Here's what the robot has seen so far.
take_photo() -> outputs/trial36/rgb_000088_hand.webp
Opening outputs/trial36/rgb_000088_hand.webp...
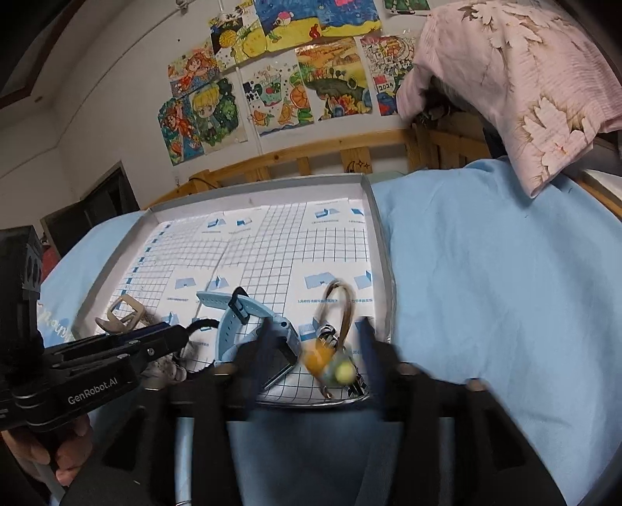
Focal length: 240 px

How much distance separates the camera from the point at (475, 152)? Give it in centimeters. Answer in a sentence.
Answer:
The point at (475, 152) sits about 42.9cm away.
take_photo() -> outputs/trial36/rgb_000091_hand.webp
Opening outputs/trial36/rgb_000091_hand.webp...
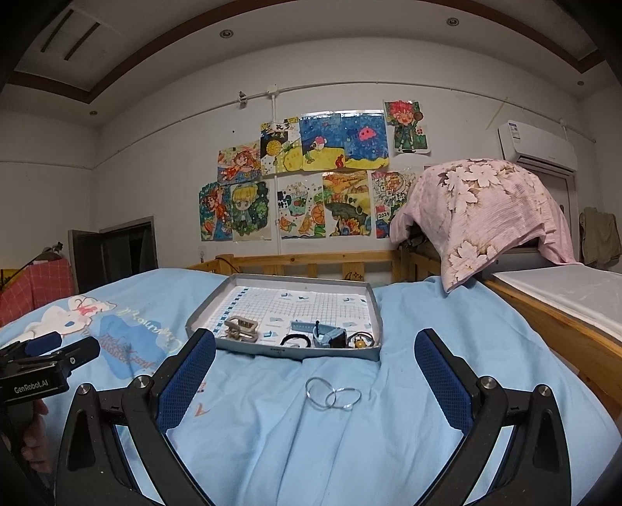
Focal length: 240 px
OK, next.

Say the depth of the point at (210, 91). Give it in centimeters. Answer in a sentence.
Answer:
I'd estimate 129.9cm.
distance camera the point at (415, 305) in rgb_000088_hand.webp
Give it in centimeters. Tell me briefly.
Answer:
Approximately 14.3cm.
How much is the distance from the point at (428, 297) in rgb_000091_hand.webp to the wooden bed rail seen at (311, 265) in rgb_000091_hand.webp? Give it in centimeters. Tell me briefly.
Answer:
Straight line: 89.1cm.
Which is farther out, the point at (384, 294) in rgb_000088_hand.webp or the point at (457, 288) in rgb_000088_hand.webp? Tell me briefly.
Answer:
the point at (384, 294) in rgb_000088_hand.webp
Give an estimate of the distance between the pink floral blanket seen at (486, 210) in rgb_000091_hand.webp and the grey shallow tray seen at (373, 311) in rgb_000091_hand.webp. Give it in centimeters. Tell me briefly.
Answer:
About 37.2cm.
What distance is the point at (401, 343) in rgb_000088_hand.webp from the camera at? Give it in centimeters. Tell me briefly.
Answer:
Estimated at 12.6cm.
